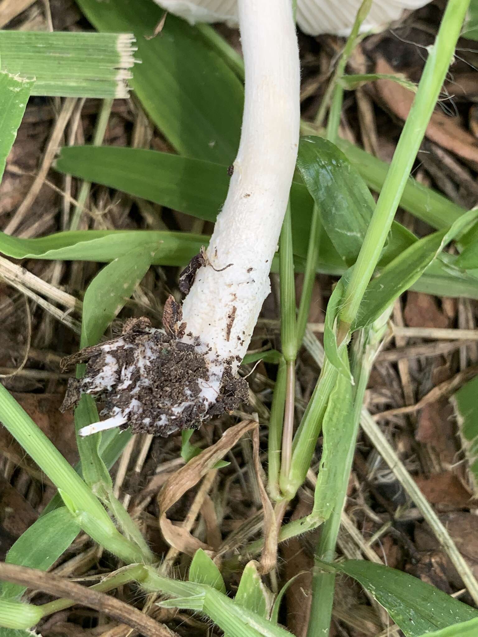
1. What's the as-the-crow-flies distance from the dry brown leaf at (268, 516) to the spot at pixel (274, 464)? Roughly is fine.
1 centimeter.
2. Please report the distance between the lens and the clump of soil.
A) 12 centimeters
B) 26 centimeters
A
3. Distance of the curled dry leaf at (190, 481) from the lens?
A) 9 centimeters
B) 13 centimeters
B
